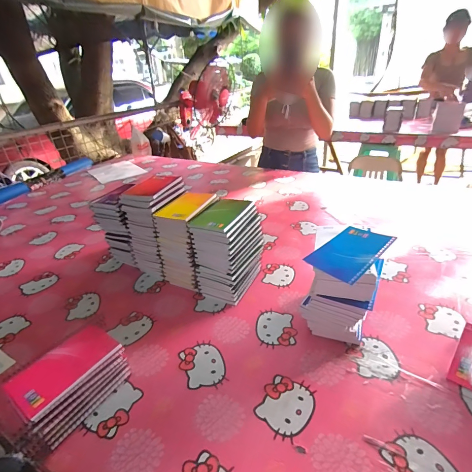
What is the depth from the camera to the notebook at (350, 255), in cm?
44.7
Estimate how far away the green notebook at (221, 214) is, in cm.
59.7
